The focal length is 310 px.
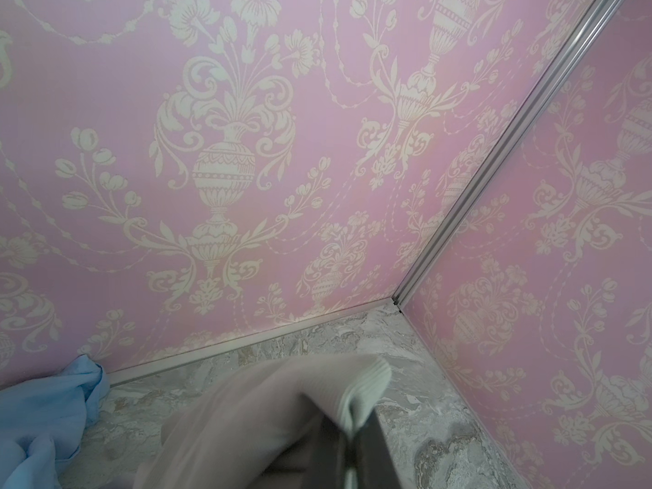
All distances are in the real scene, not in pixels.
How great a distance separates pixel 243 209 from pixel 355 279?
0.40m

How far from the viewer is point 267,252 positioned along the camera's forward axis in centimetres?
57.9

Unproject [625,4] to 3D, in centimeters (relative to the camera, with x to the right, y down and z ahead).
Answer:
(54.4, -40.6, 49.9)

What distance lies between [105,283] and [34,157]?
0.19 m

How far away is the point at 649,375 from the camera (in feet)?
1.71

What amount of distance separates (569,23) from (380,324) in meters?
0.75

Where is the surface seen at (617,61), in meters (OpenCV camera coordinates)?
(0.541, -0.317, 0.515)

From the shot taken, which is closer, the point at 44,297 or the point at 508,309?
the point at 44,297

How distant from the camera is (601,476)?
0.60 metres

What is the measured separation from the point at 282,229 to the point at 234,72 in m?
0.26

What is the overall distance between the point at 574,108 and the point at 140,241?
81.1cm

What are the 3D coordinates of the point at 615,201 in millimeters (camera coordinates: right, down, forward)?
(551, -77, 538)

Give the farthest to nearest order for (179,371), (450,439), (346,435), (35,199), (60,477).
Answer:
(450,439), (179,371), (60,477), (35,199), (346,435)

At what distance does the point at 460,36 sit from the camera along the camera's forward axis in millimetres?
450

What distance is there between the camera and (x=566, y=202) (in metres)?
0.60

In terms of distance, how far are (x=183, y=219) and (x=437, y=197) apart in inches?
21.58

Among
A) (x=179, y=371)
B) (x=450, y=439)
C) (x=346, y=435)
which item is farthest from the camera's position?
(x=450, y=439)

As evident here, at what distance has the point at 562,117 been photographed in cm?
59.6

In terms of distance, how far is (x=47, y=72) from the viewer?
293 millimetres

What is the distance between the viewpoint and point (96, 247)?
1.393 feet

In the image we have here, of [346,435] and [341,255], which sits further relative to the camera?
[341,255]

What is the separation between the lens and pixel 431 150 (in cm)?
59.6
